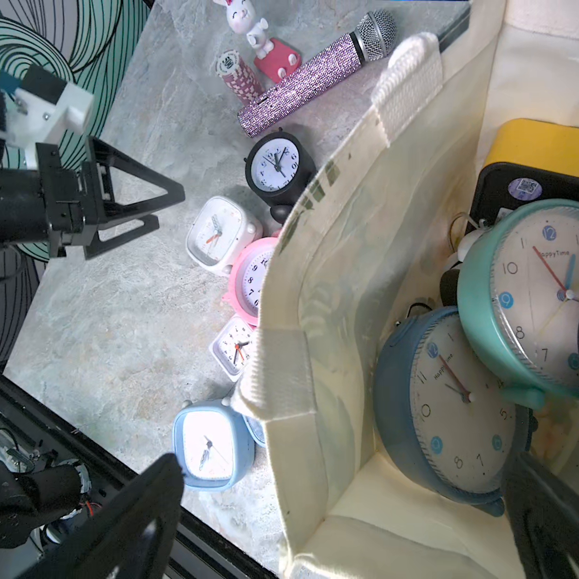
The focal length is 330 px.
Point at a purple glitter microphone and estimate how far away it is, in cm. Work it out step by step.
Pixel: (365, 45)
Opposite edges: (248, 134), (394, 21)
Span in pixels = sqrt((394 - 248)^2 + (134 - 21)^2) = 185 px
Actual span ≈ 23.8 cm
Depth = focal length * actual span / span in pixels = 330 * 23.8 / 185 = 42.5 cm
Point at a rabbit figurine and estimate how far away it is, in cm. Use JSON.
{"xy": [253, 27], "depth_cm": 46.1}
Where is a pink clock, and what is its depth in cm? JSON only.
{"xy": [246, 278], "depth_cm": 42.2}
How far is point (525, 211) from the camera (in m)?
0.213
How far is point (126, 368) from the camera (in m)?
0.488
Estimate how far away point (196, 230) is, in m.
0.450
